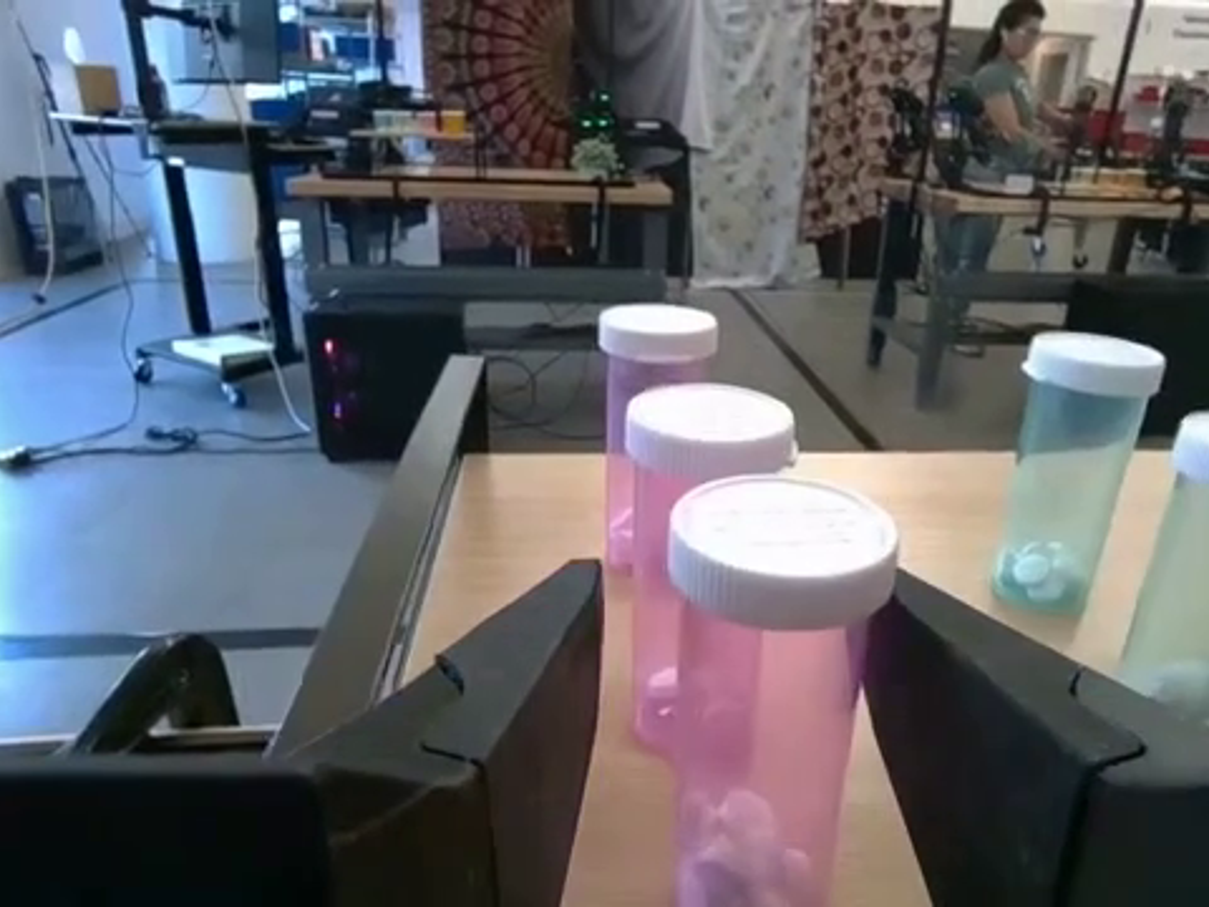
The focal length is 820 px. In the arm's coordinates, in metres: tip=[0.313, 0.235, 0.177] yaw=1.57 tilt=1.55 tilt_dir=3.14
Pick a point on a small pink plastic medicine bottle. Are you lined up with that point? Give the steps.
Small pink plastic medicine bottle: pixel (779, 681)
Where the gripper would land if it went straight down: (745, 602)
Offset right in the image ≈ 0.001 m
Offset up in the image ≈ -0.022 m
Image right, in the arm's axes = (cos(yaw), sin(yaw)) = (cos(1.57), sin(1.57)) = (0.001, 1.000)
Image up, in the arm's axes = (-sin(yaw), cos(yaw)) = (-1.000, 0.001)
Move = offset right × image right + offset up × image up = 0.001 × (0.001, 1.000) + (-0.022) × (-1.000, 0.001) = (0.022, 0.001) m
Goal = tip + move = (0.313, 0.235) + (0.022, 0.001) = (0.335, 0.236) m
Length of the move = √(0.022² + 0.001²) = 0.022 m
Lined up (within 0.02 m)? 0.022 ≥ 0.02, so no
